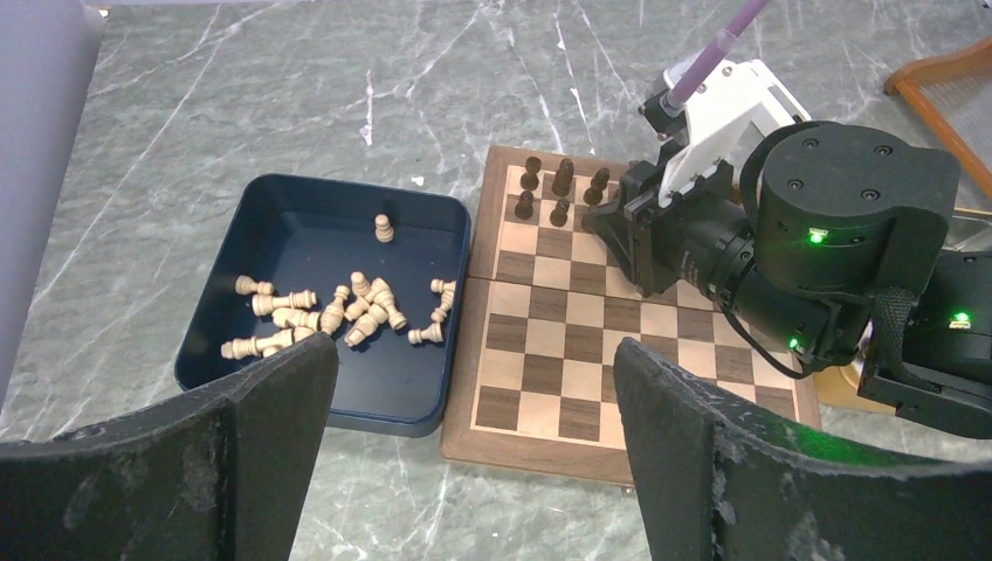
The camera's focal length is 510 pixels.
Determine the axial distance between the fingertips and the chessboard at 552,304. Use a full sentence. The approach depth from the fingertips to the chessboard at 552,304 is about 168 millimetres.
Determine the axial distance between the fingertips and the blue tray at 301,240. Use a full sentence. The approach depth from the fingertips to the blue tray at 301,240 is about 232 millimetres.
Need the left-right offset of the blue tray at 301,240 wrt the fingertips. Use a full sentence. The left/right gap between the gripper fingers and the blue tray at 301,240 measures 169 millimetres to the left.
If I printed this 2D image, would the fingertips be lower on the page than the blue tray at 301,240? Yes.
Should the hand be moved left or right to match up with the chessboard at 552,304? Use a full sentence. Relative to the gripper, the chessboard at 552,304 is on the right.
